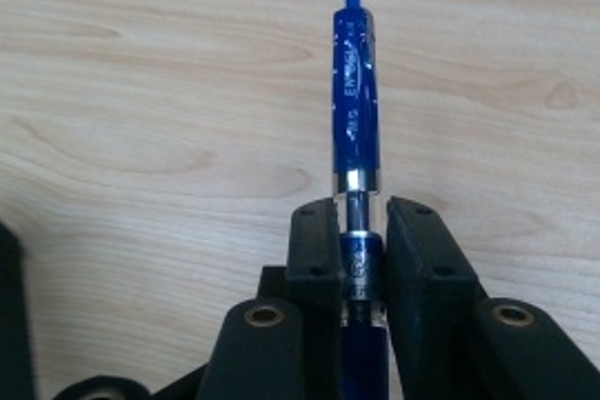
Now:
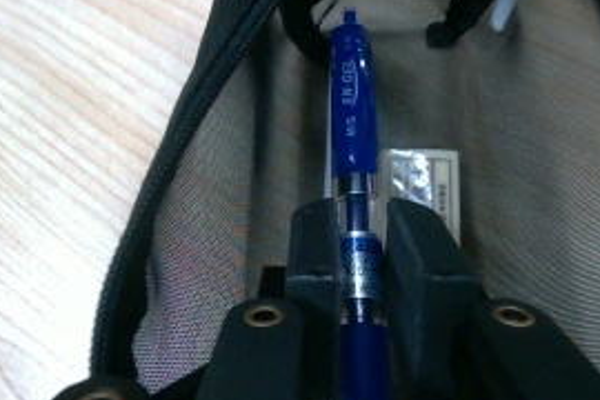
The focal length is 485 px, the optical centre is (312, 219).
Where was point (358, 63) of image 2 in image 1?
moved
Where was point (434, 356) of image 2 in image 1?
on the gripper
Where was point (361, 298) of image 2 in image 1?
moved
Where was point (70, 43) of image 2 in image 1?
out of view
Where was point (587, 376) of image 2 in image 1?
on the gripper
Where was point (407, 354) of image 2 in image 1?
on the gripper
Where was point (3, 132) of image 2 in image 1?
out of view
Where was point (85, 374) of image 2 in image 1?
out of view
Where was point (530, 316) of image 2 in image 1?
on the gripper
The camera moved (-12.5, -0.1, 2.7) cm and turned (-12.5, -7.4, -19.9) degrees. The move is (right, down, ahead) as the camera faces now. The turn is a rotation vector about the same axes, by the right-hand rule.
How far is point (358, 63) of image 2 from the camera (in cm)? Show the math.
Match in image 1: it moved, so can't triangulate
Estimated depth ≈ 12.5 cm
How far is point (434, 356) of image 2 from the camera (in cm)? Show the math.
Match in image 1: it moves with the camera, so can't triangulate
Estimated depth ≈ 7.9 cm
